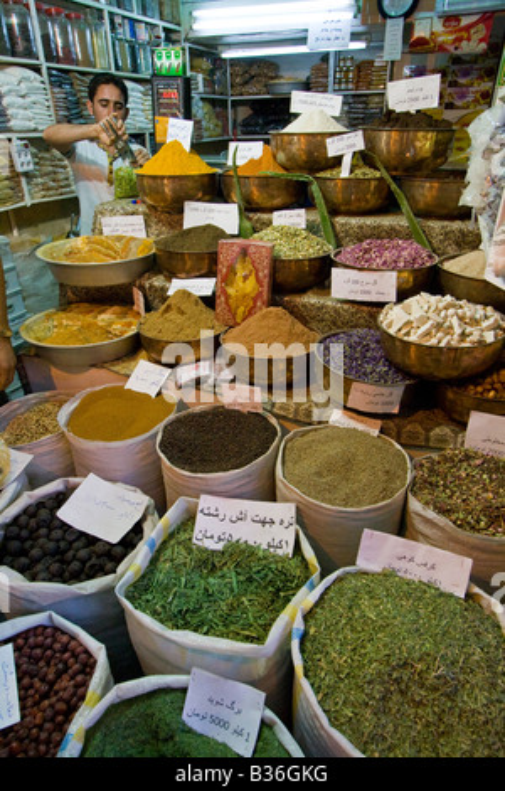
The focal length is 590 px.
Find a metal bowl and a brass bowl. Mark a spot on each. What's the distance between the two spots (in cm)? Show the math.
Metal bowl: at (79, 352), depth ≈ 196.7 cm
Brass bowl: at (403, 276), depth ≈ 162.5 cm
Difference across the image ≈ 101.1 cm
Depth difference = 196.7 - 162.5 = 34.2 cm
Straight-line distance = √(difference across the image² + depth difference²) = √(101.1² + 34.2²) = 106.7 cm
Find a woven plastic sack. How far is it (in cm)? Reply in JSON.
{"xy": [169, 685], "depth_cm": 110.5}
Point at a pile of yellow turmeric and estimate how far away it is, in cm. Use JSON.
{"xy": [175, 162], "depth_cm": 206.2}
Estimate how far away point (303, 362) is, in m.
1.681
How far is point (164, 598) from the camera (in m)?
1.224
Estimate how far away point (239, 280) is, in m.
1.838
